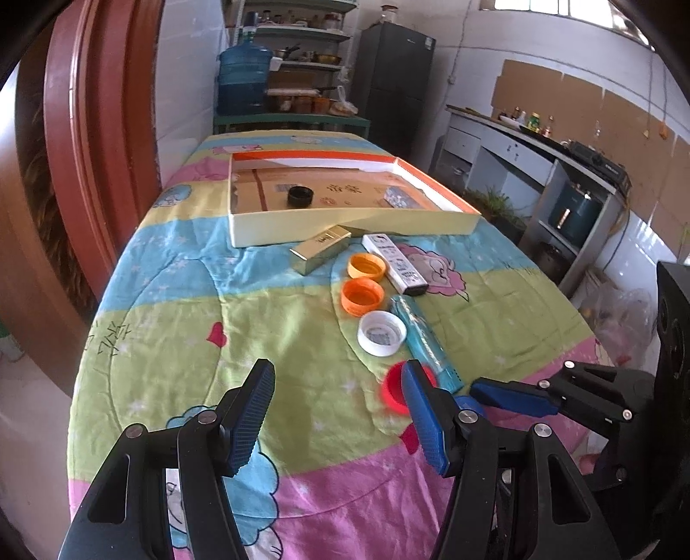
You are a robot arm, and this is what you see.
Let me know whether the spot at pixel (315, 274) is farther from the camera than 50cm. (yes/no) No.
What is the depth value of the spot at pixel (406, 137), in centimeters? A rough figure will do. 223cm.
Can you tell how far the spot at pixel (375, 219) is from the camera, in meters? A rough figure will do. 0.26m.
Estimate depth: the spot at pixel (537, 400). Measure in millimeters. 116mm.
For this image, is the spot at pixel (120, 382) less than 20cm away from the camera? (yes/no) Yes.
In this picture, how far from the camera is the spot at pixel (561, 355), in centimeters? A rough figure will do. 19cm.
